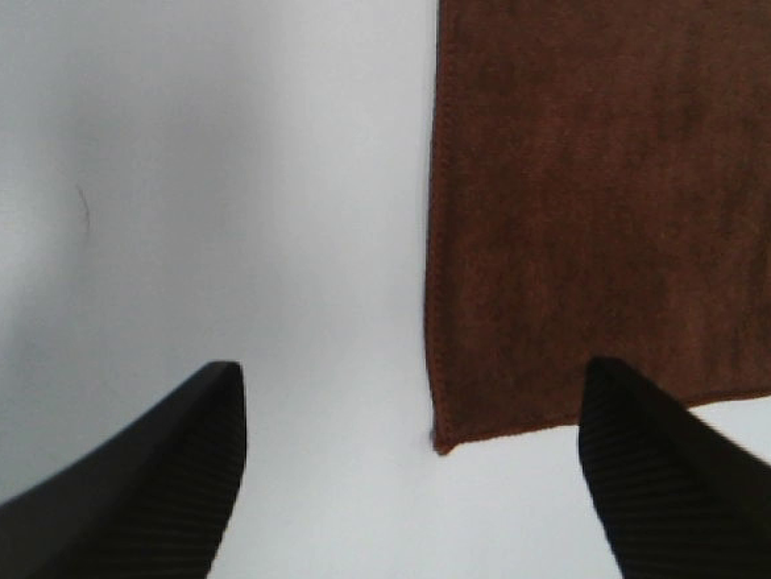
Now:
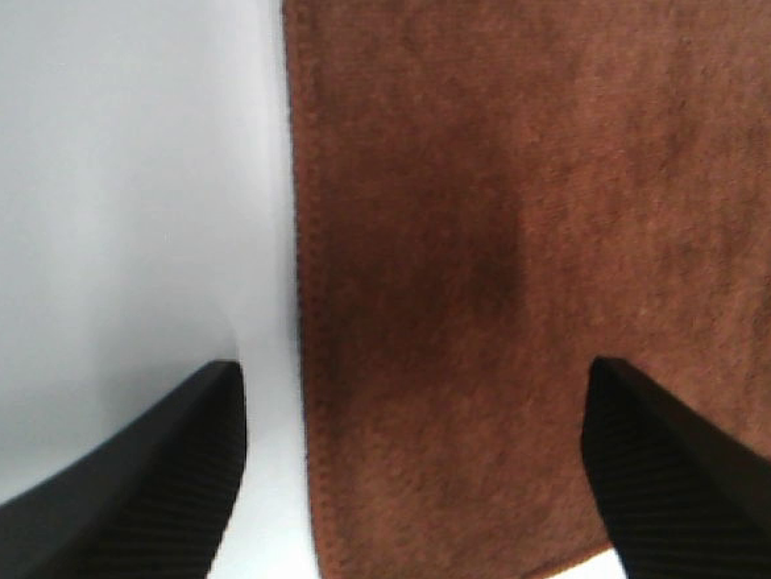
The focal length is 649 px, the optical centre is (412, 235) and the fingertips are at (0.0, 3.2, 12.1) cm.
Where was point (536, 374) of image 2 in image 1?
[582, 260]
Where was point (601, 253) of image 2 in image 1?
[632, 183]
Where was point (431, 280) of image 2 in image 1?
[515, 171]
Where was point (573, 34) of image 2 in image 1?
[618, 26]
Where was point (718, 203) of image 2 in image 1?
[720, 168]
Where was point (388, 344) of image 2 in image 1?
[484, 207]
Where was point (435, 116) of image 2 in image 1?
[525, 61]
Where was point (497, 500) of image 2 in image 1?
[550, 348]
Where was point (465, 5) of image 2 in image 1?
out of view
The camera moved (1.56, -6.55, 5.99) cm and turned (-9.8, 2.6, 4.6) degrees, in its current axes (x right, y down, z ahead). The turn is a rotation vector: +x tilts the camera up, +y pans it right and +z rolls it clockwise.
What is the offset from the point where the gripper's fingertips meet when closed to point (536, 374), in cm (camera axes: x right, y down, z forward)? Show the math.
Same point in image 1: (582, 260)
Lens distortion: small
With the camera's turn undone = (582, 260) rotated by (9.8, -2.6, -4.6) degrees = (549, 136)
Disparity in y = 136 - 374 = -238 px
Pixels from centre = 136 - 235 = -99 px
Depth = (focal length * move down - pixels from centre * move ahead) / disparity = (649 * (-6.55) - (-99) * 5.99) / (-238) = (-4250.95 - (-593.01)) / (-238) = -3657.94 / (-238) = 15.4 cm
Right of the camera = (x - centre x) * depth / focal length = (536 - 412) * 15.4 / 649 = 2.9 cm
Down from the camera = (y - centre y) * depth / focal length = (374 - 235) * 15.4 / 649 = 3.3 cm
Offset = (right, down, depth) - fingertips = (2.9, 3.3, 15.4) - (0.0, 3.2, 12.1) = (2.9, 0.1, 3.3) cm
If I closed now, would that point be between the fingertips? no
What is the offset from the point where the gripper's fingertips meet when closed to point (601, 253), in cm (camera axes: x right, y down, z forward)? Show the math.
Same point in image 1: (632, 183)
Lens distortion: small
With the camera's turn undone = (632, 183) rotated by (9.8, -2.6, -4.6) degrees = (596, 53)
Disparity in y = 53 - 253 = -200 px
Pixels from centre = 53 - 235 = -182 px
Depth = (focal length * move down - pixels from centre * move ahead) / disparity = (649 * (-6.55) - (-182) * 5.99) / (-200) = (-4250.95 - (-1090.18)) / (-200) = -3160.77 / (-200) = 15.8 cm
Right of the camera = (x - centre x) * depth / focal length = (601 - 412) * 15.8 / 649 = 4.6 cm
Down from the camera = (y - centre y) * depth / focal length = (253 - 235) * 15.8 / 649 = 0.4 cm
Offset = (right, down, depth) - fingertips = (4.6, 0.4, 15.8) - (0.0, 3.2, 12.1) = (4.6, -2.8, 3.7) cm
If I closed now, would that point be between the fingertips? no
